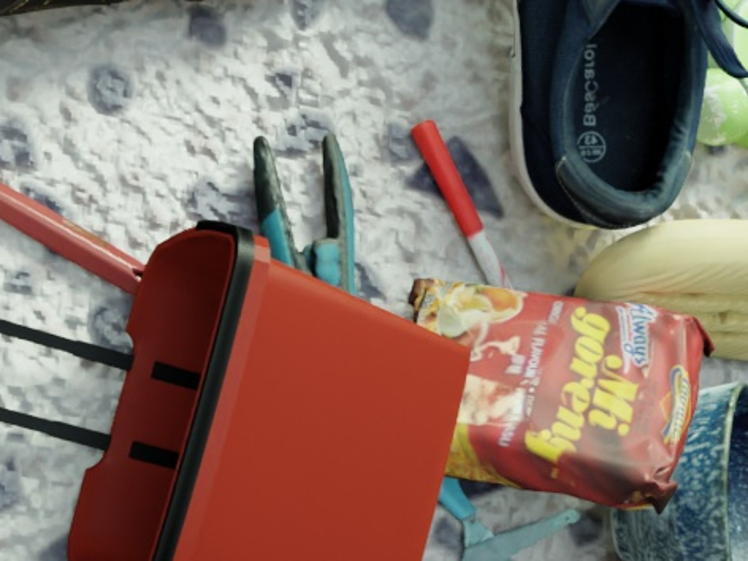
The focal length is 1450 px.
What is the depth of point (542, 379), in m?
0.609
